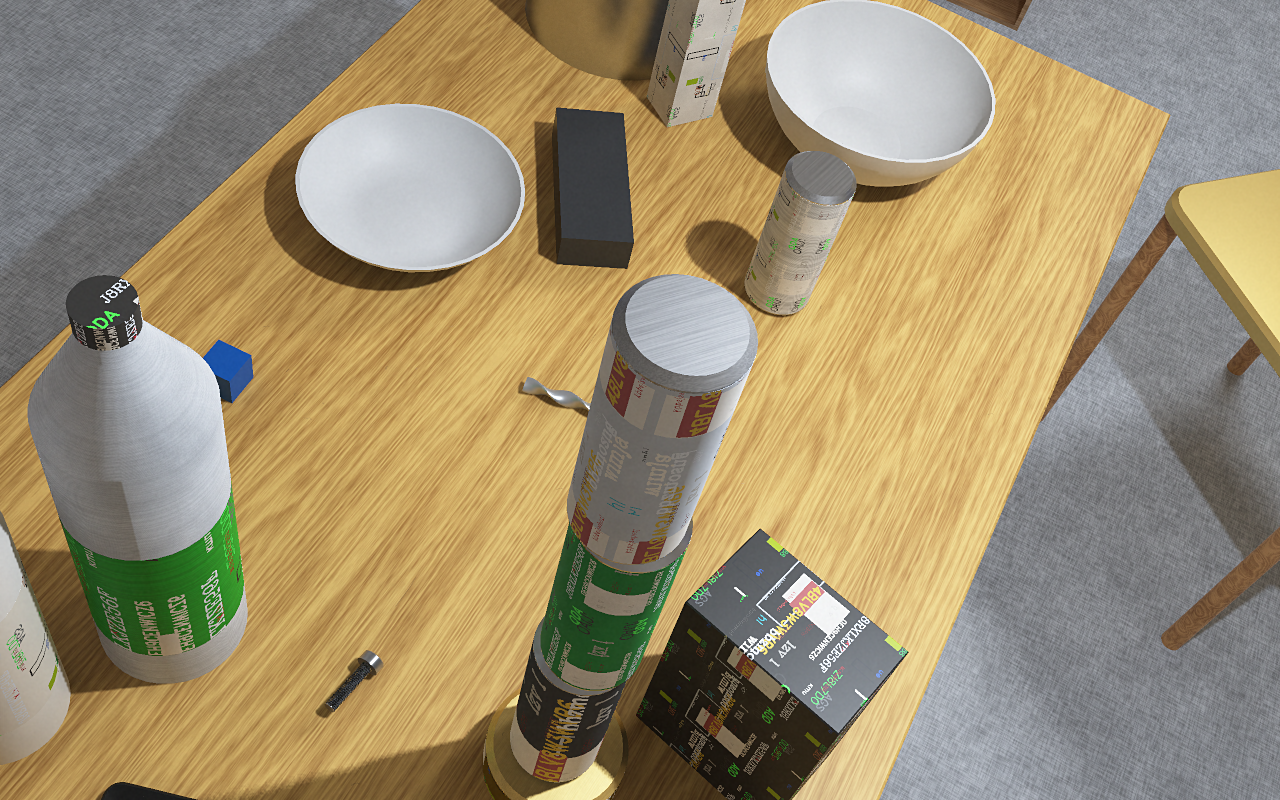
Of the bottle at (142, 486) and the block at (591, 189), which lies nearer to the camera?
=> The bottle.
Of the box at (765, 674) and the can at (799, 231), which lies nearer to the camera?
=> The box.
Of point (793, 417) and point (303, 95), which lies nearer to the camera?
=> Point (793, 417).
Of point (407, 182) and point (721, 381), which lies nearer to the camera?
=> Point (721, 381).
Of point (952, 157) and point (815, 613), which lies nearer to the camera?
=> Point (815, 613).
